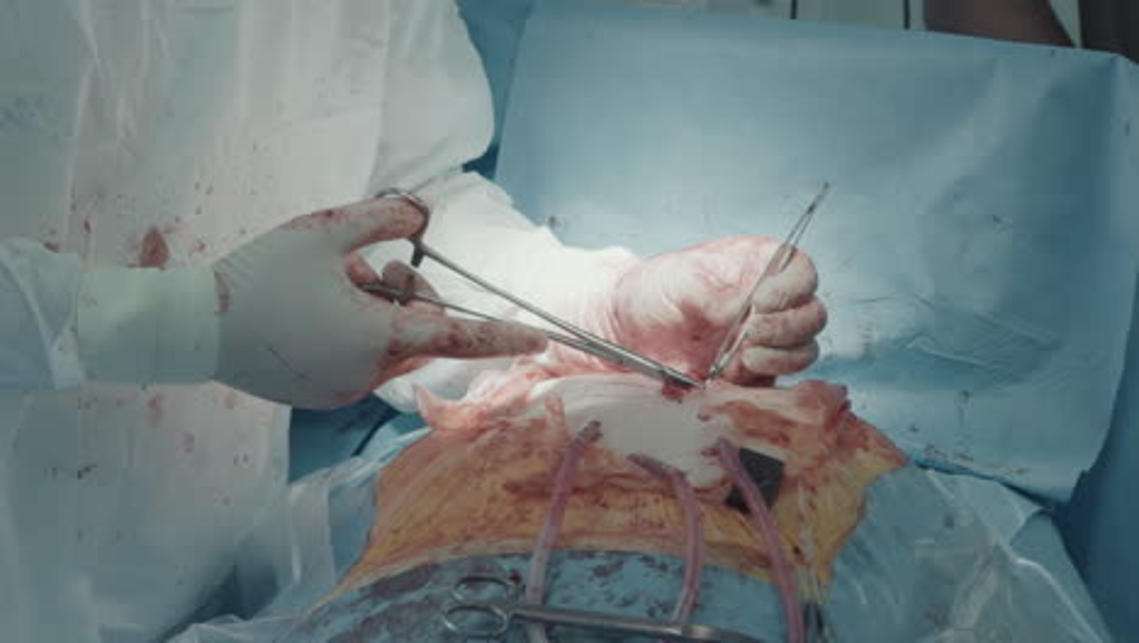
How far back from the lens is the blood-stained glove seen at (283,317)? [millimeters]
819 millimeters
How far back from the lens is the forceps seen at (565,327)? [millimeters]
926 millimeters
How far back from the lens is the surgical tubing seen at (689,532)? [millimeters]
791 millimeters
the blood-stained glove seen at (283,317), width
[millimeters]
88 millimeters
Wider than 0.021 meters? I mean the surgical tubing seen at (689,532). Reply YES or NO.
NO
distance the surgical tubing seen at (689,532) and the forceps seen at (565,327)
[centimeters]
17.9 centimeters
